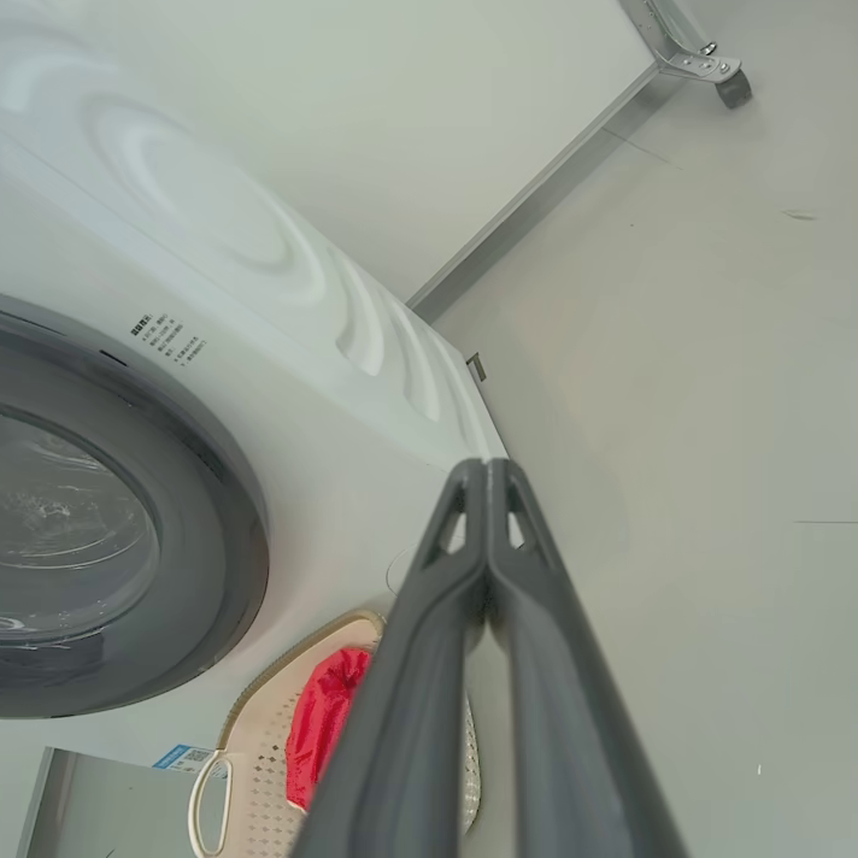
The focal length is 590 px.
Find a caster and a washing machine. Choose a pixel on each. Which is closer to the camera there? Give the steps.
Caster: pixel (735, 90), depth ≈ 72.6 cm
Washing machine: pixel (87, 425), depth ≈ 40.8 cm
Compare the depths: 40.8 < 72.6
Answer: washing machine
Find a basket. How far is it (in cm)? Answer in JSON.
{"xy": [264, 820], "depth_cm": 59.7}
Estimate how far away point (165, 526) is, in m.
0.473
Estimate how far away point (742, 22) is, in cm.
82.8
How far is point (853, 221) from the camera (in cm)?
53.0
